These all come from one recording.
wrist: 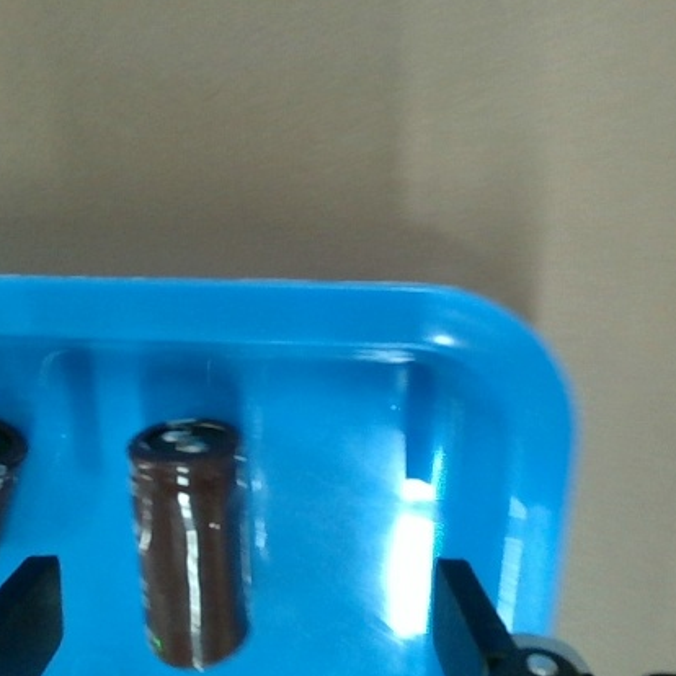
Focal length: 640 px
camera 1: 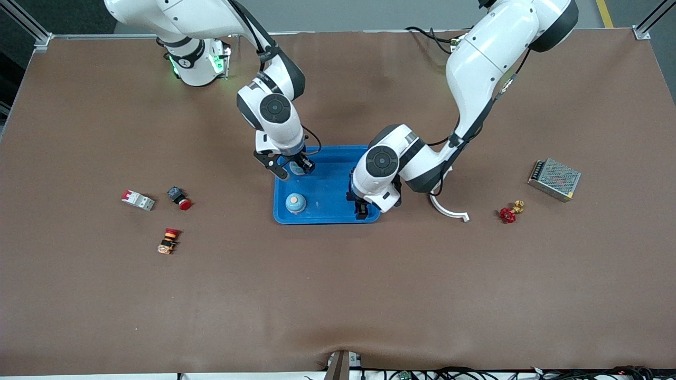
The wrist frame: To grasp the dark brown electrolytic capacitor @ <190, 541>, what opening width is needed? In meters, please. 0.027
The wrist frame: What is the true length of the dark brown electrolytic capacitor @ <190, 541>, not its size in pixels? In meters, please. 0.067
